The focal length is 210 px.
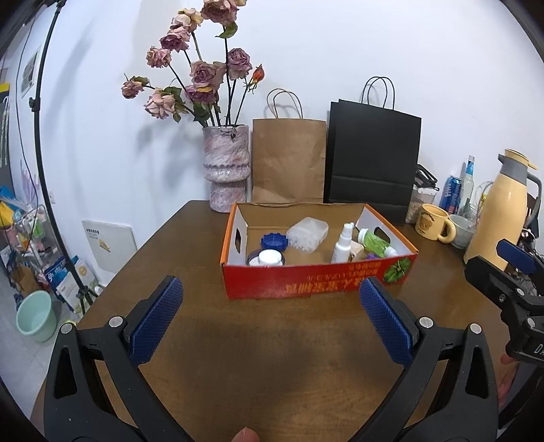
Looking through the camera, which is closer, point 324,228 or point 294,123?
point 324,228

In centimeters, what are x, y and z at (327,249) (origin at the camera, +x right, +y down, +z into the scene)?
(12.0, 7.0, 42.3)

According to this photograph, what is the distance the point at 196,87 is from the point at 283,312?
43.9 centimetres

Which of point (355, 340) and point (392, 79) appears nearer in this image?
point (355, 340)

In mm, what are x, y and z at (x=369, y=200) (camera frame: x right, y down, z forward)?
(264, -42, 517)

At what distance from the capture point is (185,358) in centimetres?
19.5

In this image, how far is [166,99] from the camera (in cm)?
36.8

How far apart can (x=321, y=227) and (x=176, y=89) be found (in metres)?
0.49

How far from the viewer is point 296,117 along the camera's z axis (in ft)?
1.80

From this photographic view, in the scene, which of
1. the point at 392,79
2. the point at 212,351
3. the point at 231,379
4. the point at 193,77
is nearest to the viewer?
the point at 231,379

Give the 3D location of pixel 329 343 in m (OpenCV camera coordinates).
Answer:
(0.075, 0.164, 0.225)

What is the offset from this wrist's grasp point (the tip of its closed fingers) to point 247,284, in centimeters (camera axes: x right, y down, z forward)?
(-3.2, 6.1, 14.9)

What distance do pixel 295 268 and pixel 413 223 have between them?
1.615 ft

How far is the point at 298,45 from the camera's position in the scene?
45.1cm

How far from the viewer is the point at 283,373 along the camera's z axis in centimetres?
18.9

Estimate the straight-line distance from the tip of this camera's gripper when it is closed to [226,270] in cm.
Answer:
15.1

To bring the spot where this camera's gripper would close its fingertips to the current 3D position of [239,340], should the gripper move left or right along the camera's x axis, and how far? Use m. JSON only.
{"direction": "left", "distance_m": 0.039}

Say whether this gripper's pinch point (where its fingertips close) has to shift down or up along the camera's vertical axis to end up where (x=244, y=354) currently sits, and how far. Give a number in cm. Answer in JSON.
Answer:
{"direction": "down", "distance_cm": 13.2}

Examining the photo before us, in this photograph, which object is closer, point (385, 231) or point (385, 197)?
point (385, 231)

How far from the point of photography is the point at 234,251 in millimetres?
326

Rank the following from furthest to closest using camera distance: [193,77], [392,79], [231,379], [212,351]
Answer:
1. [392,79]
2. [193,77]
3. [212,351]
4. [231,379]

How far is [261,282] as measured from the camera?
279mm

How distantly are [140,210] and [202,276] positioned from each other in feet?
1.87

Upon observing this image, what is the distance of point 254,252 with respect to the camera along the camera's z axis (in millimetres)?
380

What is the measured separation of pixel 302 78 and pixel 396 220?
489 millimetres

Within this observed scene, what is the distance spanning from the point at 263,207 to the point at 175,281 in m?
0.38

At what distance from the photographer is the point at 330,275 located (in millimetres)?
284
